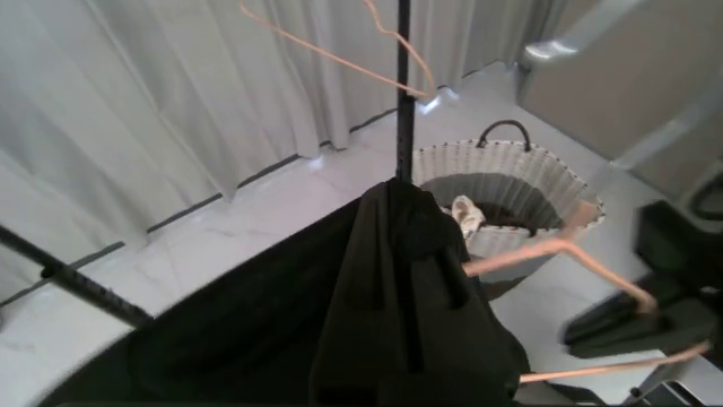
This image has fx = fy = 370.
How far off is point [131, 270] from whoever took this picture?
142 cm
Depth of point [236, 201] from the viewer?
159 cm
distance from camera to point [122, 33]?
103 cm
How much further away from here is point [496, 216] than point [556, 217]?
20 cm
What's the camera depth reading for point [18, 196]?
116 cm
